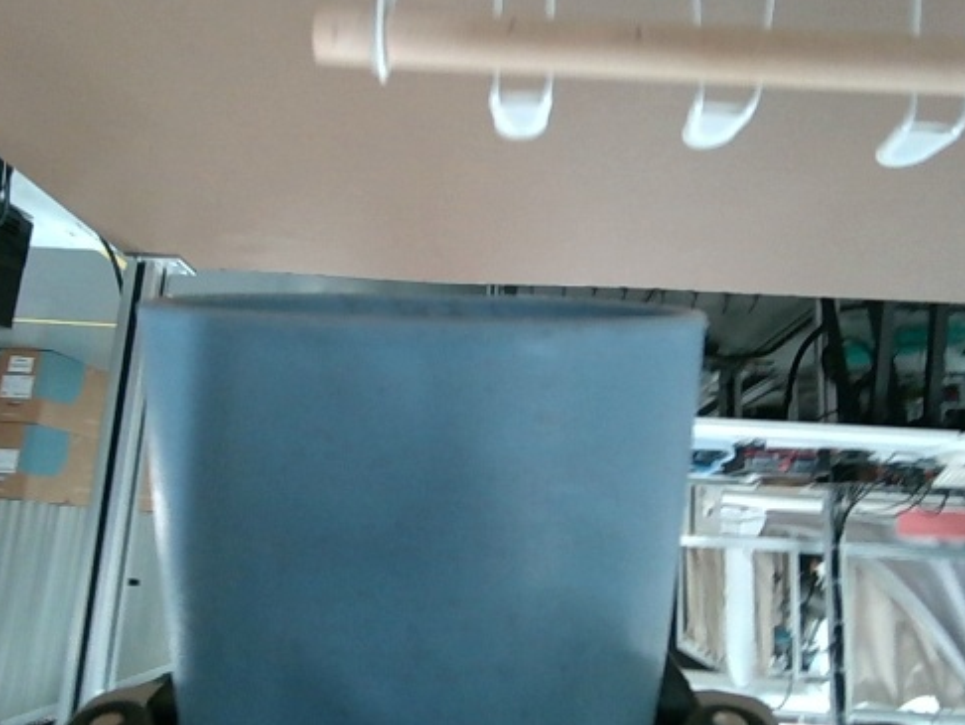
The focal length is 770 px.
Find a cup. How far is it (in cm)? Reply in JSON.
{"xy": [421, 563], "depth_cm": 8.6}
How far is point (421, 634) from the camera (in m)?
0.09
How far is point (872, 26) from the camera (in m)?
0.44
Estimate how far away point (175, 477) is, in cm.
9.4
